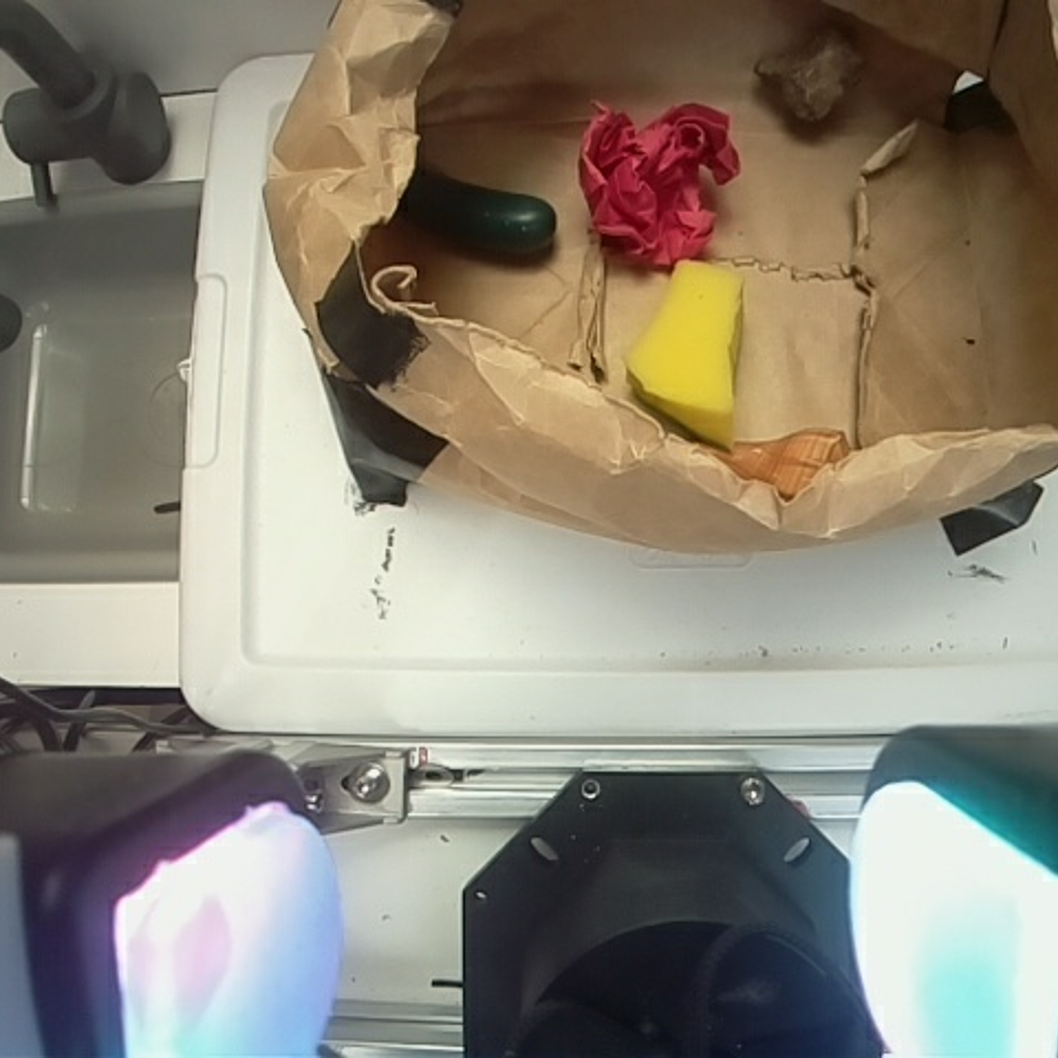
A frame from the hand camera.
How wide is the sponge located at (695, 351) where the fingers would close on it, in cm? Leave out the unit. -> 3.7
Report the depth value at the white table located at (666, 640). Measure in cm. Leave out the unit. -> 28.8
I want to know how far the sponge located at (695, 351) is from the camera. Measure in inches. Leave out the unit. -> 10.3
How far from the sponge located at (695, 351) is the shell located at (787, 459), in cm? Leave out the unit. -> 5.2
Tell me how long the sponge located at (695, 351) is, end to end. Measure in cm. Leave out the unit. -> 6.0
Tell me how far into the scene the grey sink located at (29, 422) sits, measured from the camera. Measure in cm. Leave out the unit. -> 31.4
